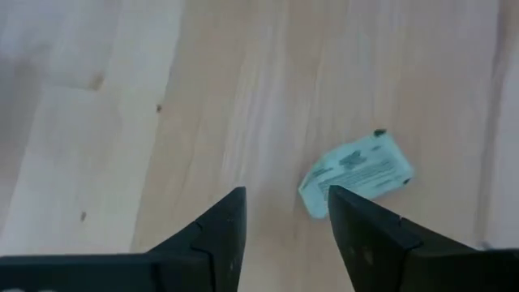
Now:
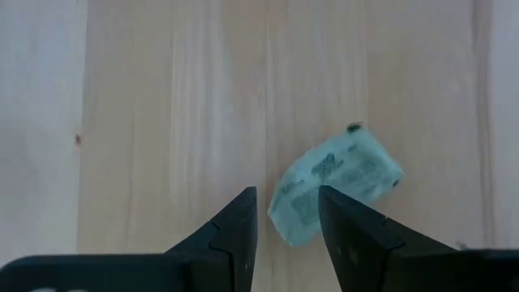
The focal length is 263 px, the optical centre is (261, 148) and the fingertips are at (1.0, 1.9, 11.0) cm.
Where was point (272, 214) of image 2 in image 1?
[302, 191]
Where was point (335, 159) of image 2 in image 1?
[360, 155]
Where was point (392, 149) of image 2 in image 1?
[408, 152]
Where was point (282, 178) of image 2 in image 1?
[315, 163]
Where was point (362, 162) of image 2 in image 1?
[382, 161]
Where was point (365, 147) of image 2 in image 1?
[386, 149]
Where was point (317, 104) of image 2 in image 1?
[352, 107]
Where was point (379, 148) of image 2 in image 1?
[397, 151]
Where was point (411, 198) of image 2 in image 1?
[418, 194]
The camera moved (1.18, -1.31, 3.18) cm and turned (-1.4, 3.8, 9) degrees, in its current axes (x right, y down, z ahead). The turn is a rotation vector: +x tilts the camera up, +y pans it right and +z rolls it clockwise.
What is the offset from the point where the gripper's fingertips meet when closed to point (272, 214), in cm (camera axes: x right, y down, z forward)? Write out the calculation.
Match in image 1: (302, 191)
Lens distortion: small
Without the rotation = (302, 191) rotated by (1.4, -3.8, -9) degrees = (290, 179)
Parallax in y = 179 − 214 = -35 px
Pixels from centre = 179 − 148 = 31 px
Depth = (focal length × move down − pixels from centre × move ahead) ÷ parallax = (263 × (-1.31) − 31 × 3.18) ÷ (-35) = (-344.53 − 98.58) ÷ (-35) = -443.11 ÷ (-35) = 12.7 cm
Right of the camera = (x − centre x) × depth ÷ focal length = (272 − 261) × 12.7 ÷ 263 = 0.5 cm
Down from the camera = (y − centre y) × depth ÷ focal length = (214 − 148) × 12.7 ÷ 263 = 3.2 cm
From the fingertips = (right, down, depth) − fingertips = (0.5, 3.2, 12.7) − (1.0, 1.9, 11.0) = (-0.5, 1.3, 1.7) cm
Between the fingers? maybe
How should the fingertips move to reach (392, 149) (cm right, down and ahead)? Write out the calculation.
Match in image 1: (408, 152)
Lens distortion: small
Without the rotation = (408, 152) rotated by (1.4, -3.8, -9) degrees = (384, 125)
Parallax in y = 125 − 149 = -24 px
Pixels from centre = 125 − 148 = -23 px
Depth = (focal length × move down − pixels from centre × move ahead) ÷ parallax = (263 × (-1.31) − (-23) × 3.18) ÷ (-24) = (-344.53 − (-73.14)) ÷ (-24) = -271.39 ÷ (-24) = 11.3 cm
Right of the camera = (x − centre x) × depth ÷ focal length = (392 − 261) × 11.3 ÷ 263 = 5.6 cm
Down from the camera = (y − centre y) × depth ÷ focal length = (149 − 148) × 11.3 ÷ 263 = 0.0 cm
From the fingertips = (right, down, depth) − fingertips = (5.6, 0.0, 11.3) − (1.0, 1.9, 11.0) = (4.6, -1.9, 0.3) cm
Between the fingers? maybe
